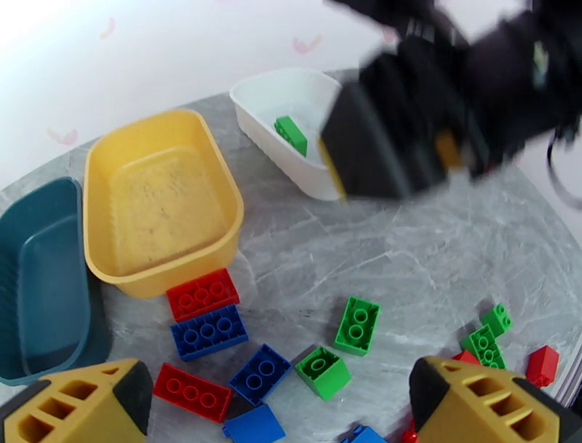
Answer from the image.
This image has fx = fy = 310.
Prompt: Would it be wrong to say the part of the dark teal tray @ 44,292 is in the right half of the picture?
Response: yes

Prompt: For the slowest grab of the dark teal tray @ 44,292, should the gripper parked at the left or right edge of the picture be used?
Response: right

